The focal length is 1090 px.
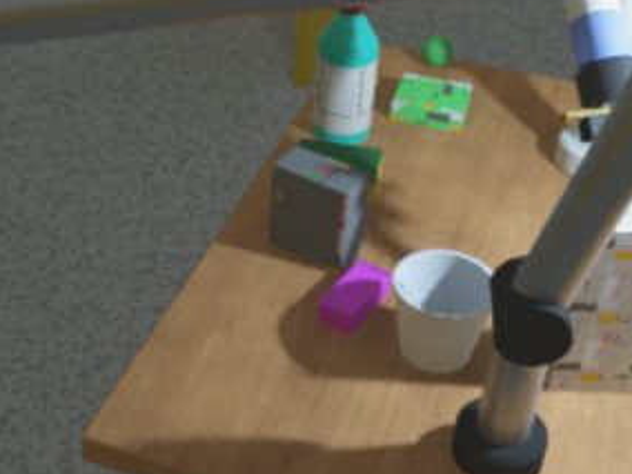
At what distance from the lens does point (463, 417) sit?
882mm

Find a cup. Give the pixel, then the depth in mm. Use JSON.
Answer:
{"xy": [441, 292], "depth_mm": 998}

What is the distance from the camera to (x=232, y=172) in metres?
2.699

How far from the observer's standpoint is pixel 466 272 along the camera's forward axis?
98.1 centimetres

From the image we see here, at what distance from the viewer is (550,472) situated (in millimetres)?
889

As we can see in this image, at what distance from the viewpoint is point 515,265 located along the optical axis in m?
0.806

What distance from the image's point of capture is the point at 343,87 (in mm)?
1202

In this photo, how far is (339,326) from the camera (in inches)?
39.28

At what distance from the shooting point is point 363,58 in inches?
46.66
